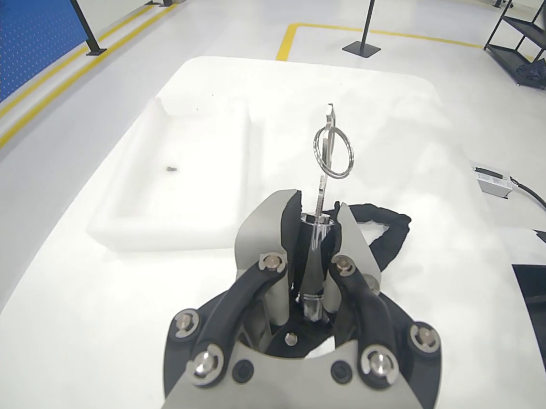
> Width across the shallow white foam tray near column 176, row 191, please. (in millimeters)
164 millimeters
